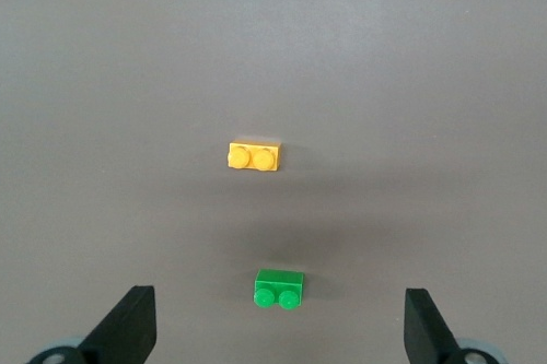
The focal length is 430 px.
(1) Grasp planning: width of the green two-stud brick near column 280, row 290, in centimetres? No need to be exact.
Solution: 4
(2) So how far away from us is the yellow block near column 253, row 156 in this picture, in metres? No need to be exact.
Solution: 0.53
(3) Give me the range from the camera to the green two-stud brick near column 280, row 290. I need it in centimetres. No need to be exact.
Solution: 56
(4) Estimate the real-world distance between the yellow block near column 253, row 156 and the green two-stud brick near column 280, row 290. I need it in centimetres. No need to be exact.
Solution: 18
